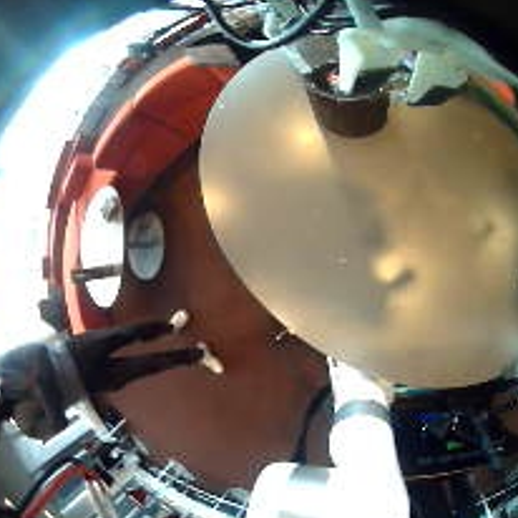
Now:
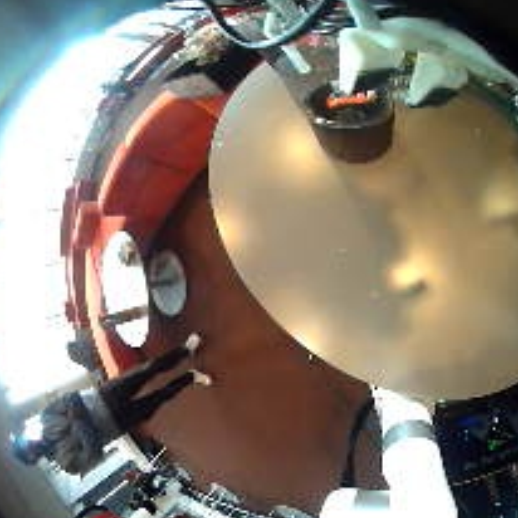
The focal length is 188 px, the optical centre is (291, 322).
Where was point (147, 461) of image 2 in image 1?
[106, 431]
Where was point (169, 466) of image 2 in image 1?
[128, 438]
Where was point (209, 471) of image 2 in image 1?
[171, 448]
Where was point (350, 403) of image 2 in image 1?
[310, 387]
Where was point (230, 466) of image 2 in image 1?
[190, 444]
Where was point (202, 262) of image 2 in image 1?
[184, 228]
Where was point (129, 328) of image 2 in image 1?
[100, 285]
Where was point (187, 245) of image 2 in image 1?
[172, 209]
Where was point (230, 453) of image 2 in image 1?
[189, 429]
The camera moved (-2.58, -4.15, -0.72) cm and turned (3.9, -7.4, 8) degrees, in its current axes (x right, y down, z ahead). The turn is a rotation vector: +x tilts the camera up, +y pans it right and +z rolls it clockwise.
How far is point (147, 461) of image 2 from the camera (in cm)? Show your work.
Same point in image 1: (106, 431)
Lens distortion: too large to triangulate
Depth by eye ≈ 295.7 cm
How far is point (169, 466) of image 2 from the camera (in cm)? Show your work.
Same point in image 1: (128, 438)
Lens distortion: too large to triangulate
Depth by eye ≈ 318.5 cm
